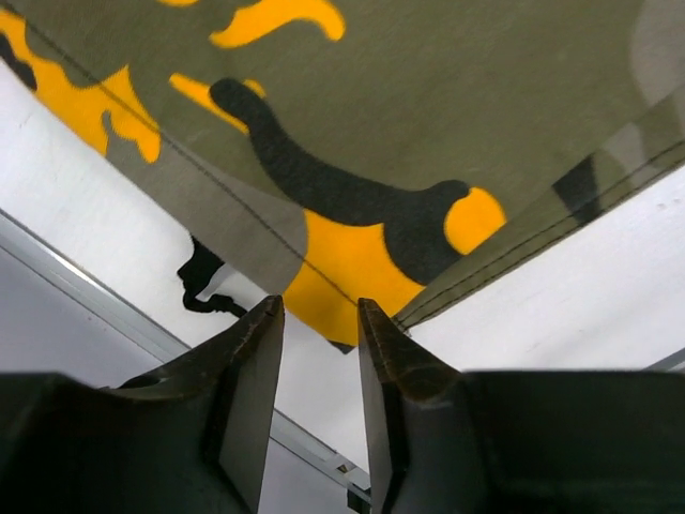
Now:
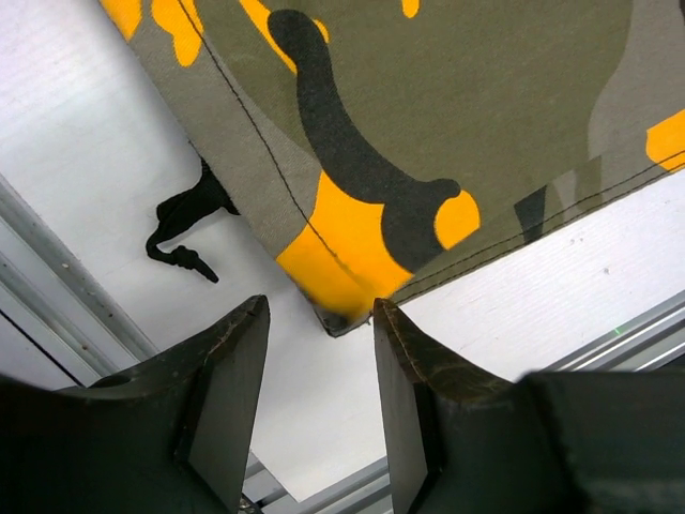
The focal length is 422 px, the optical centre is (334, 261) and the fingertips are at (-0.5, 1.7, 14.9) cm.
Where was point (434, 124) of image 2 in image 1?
[413, 129]
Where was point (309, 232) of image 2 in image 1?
[307, 270]
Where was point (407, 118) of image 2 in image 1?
[378, 134]
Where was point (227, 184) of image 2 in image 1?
[215, 249]
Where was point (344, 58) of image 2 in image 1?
[285, 104]
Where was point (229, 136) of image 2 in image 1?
[206, 207]
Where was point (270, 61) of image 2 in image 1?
[223, 129]
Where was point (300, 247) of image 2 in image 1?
[300, 286]
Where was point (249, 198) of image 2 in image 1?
[239, 255]
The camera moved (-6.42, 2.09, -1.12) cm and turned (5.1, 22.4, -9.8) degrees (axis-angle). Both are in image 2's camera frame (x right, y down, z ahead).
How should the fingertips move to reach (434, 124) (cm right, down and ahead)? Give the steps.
In image 1: (413, 129)
Lens distortion: small
Without the rotation = (413, 129) rotated by (-5.1, -22.4, 9.8) degrees = (264, 171)
Shift in x = 264 - 434 = -170 px
Pixels from centre = 264 - 334 = -70 px
Depth = (focal length * move right - pixels from centre * move ahead) / shift = (422 * (-6.42) - (-70) * (-1.12)) / (-170) = (-2709.24 - 78.4) / (-170) = -2787.64 / (-170) = 16.4 cm
Right of the camera = (x - centre x) * depth / focal length = (434 - 334) * 16.4 / 422 = 3.9 cm
Down from the camera = (y - centre y) * depth / focal length = (124 - 261) * 16.4 / 422 = -5.3 cm
From the fingertips = (right, down, depth) - fingertips = (3.9, -5.3, 16.4) - (-0.5, 1.7, 14.9) = (4.4, -7.0, 1.5) cm
Is that point where the fingertips would close? no
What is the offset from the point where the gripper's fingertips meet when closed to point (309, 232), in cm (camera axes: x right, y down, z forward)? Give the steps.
In image 1: (307, 270)
Lens distortion: small
Without the rotation = (307, 270) rotated by (-5.1, -22.4, 9.8) degrees = (123, 291)
Shift in x = 123 - 309 = -186 px
Pixels from centre = 123 - 334 = -211 px
Depth = (focal length * move right - pixels from centre * move ahead) / shift = (422 * (-6.42) - (-211) * (-1.12)) / (-186) = (-2709.24 - 236.32) / (-186) = -2945.56 / (-186) = 15.8 cm
Right of the camera = (x - centre x) * depth / focal length = (309 - 334) * 15.8 / 422 = -0.9 cm
Down from the camera = (y - centre y) * depth / focal length = (232 - 261) * 15.8 / 422 = -1.1 cm
From the fingertips = (right, down, depth) - fingertips = (-0.9, -1.1, 15.8) - (-0.5, 1.7, 14.9) = (-0.4, -2.8, 0.9) cm
Is that point where the fingertips would close? no
